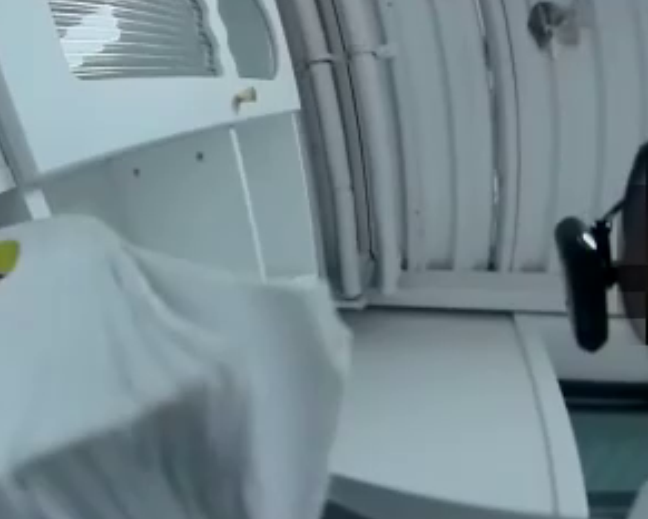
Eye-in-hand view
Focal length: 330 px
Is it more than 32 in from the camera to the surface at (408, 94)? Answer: Yes
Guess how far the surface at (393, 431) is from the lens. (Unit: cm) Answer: Depth: 96.5 cm.
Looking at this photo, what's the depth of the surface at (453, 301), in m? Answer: Looks like 1.416 m.
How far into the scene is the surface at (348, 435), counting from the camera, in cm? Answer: About 94.9 cm from the camera.
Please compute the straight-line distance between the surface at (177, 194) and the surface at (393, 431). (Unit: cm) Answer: My estimate is 90.0 cm.
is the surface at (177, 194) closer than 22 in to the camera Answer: Yes
